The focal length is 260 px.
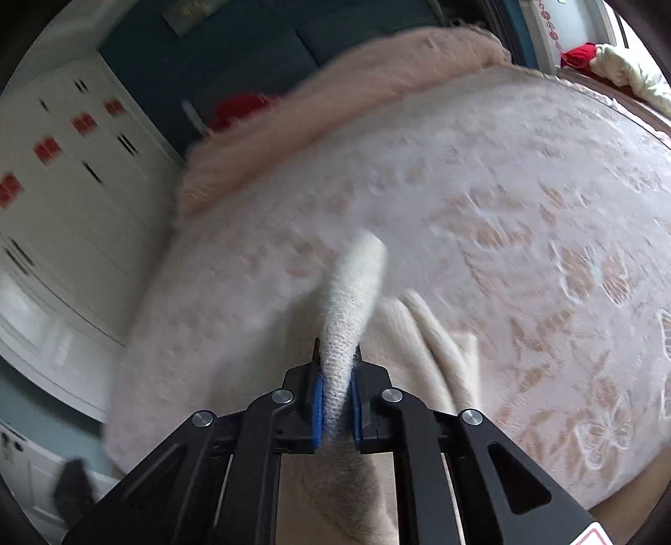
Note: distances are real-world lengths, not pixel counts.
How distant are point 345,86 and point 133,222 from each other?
5.197ft

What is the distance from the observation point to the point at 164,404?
0.377 meters

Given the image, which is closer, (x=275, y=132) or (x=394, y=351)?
(x=394, y=351)

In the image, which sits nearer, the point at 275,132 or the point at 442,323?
the point at 442,323

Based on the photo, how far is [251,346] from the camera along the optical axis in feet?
1.227

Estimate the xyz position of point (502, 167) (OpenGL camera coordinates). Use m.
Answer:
(0.289, 0.205, -0.361)

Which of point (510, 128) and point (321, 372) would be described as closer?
point (321, 372)

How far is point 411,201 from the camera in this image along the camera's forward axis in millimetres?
412

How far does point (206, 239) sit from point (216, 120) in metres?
0.891

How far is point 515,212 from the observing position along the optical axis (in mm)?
298

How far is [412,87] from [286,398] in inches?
45.37

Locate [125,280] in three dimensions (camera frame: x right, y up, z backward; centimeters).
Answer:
(-136.1, 0.9, -119.3)

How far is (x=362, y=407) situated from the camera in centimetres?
7.8

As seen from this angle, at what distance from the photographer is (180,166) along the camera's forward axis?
70.27 inches

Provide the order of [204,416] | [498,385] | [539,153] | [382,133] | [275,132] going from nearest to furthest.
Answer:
[204,416] < [498,385] < [539,153] < [382,133] < [275,132]

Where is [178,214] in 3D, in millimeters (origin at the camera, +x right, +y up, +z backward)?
(-791, 327, -1032)

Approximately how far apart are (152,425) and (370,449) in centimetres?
54.9

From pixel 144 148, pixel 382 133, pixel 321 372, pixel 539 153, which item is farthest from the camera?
pixel 144 148

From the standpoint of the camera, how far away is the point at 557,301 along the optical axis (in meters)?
0.206

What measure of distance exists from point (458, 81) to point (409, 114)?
0.413m

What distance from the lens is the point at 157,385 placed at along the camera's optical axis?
16.73 inches

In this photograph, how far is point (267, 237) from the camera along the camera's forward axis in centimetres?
56.0

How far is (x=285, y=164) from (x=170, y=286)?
57.3cm
